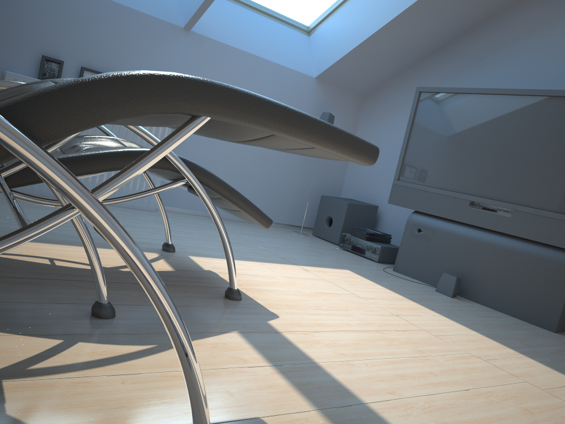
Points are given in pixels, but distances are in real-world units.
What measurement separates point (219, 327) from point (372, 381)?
1.78ft

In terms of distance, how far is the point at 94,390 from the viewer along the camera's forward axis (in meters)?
1.12

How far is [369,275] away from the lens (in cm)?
335

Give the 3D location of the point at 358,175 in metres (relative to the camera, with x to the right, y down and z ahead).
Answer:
(0.79, -0.38, 5.07)

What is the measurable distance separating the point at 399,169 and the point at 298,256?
1.14 m

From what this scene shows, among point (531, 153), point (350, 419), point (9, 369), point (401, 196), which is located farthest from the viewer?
point (401, 196)

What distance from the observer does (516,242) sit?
3144 millimetres

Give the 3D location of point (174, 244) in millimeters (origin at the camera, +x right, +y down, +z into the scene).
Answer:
(-642, 192, 2914)

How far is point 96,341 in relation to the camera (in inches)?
54.0

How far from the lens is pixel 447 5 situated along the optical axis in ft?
12.8

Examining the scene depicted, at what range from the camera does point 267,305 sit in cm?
209

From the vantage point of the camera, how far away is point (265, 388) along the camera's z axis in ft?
4.33

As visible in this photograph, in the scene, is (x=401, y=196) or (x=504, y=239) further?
(x=401, y=196)

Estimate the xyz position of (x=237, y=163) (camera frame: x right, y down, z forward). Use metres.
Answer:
(-0.41, -0.45, 4.48)

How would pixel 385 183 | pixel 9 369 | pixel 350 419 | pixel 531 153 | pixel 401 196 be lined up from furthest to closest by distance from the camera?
pixel 385 183 → pixel 401 196 → pixel 531 153 → pixel 350 419 → pixel 9 369

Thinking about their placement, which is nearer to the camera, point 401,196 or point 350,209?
point 401,196

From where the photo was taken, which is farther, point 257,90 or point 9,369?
point 257,90

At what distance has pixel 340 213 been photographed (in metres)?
4.53

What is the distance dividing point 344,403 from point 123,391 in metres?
0.58

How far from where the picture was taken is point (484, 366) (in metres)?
1.94

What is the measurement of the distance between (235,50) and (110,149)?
277 cm

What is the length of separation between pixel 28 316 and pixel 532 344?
229 cm

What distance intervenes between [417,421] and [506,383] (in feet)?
2.16
